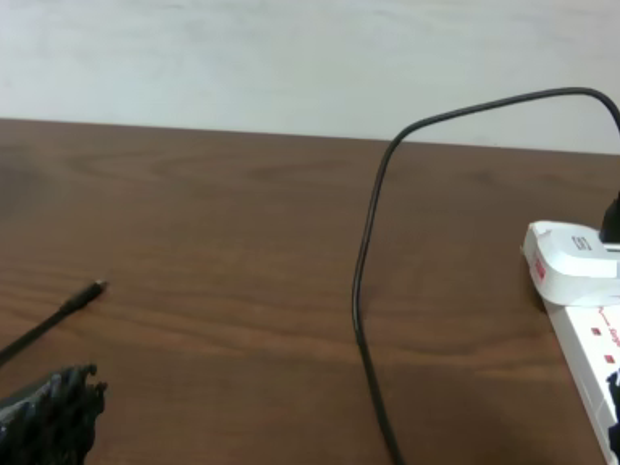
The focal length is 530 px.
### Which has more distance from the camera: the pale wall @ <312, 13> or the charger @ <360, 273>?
The more distant is the pale wall.

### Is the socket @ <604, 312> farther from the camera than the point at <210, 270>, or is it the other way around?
The point at <210, 270>, by depth.

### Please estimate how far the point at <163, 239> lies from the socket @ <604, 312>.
329 millimetres

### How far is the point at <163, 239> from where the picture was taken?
436 millimetres.

